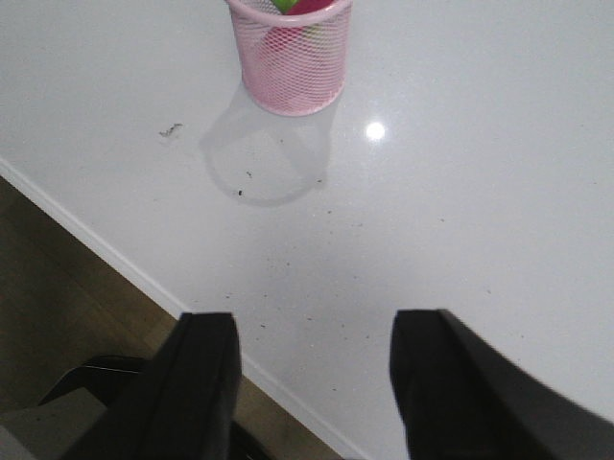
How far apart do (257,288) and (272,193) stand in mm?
71

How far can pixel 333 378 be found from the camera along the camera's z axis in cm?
29.3

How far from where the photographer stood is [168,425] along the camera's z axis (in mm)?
76

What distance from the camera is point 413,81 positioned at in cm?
37.6

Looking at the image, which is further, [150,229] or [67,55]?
[67,55]

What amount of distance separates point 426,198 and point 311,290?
4.19 inches

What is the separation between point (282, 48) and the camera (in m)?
0.29

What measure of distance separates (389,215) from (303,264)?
0.07 meters

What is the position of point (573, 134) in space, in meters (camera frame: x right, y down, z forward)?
(0.202, -0.063, 0.357)

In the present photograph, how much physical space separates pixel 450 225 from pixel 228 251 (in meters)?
0.15

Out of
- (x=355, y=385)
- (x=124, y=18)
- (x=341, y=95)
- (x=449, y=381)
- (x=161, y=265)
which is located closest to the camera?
(x=449, y=381)

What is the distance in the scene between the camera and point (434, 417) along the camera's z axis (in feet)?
0.27

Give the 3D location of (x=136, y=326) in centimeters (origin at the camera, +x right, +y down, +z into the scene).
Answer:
(-37.4, 24.1, 106.4)

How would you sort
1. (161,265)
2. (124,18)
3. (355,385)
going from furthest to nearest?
(124,18) > (161,265) > (355,385)

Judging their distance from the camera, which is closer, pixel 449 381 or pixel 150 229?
pixel 449 381

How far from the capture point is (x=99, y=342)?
1052mm

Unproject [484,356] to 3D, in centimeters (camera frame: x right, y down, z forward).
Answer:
(3.4, 2.6, 8.8)

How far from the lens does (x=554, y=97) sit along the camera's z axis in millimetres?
370

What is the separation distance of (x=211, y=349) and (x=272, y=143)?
0.28 meters

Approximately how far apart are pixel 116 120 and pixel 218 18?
4.84 inches

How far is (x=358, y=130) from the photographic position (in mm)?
359

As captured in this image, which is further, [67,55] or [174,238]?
[67,55]

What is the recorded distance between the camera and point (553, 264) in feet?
1.05
